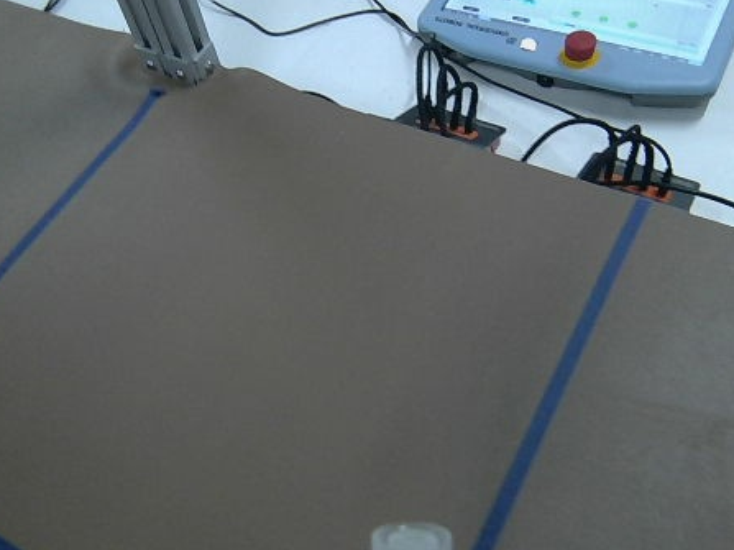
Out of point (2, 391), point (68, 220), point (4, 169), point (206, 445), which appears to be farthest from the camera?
point (4, 169)

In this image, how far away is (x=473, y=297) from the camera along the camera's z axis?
1.659ft

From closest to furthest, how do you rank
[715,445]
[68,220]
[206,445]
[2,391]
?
1. [715,445]
2. [206,445]
3. [2,391]
4. [68,220]

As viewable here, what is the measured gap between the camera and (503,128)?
70.9cm

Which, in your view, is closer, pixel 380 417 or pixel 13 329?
pixel 380 417

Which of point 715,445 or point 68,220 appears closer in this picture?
point 715,445

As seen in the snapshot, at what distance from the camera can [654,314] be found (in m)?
0.48

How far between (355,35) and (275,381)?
48.6cm

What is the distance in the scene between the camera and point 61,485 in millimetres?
462

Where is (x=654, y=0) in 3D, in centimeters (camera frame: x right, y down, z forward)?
(28.4, -27.2, 76.1)

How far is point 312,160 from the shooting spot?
1.946ft

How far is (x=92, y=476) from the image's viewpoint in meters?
0.46

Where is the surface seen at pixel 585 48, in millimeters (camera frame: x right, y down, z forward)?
(201, -209, 707)

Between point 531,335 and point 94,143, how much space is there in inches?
15.50

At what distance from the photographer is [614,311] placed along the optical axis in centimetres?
48.8

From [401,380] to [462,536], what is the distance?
10.3cm

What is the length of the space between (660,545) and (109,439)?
0.33m

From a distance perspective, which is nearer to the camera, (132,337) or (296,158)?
(132,337)

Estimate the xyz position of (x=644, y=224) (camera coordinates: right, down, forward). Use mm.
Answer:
(189, -35, 523)

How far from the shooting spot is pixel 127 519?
44.5cm

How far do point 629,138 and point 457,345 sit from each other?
0.24 m

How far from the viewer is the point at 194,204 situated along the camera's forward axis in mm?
581

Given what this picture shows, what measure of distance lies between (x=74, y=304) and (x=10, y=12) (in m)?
0.39
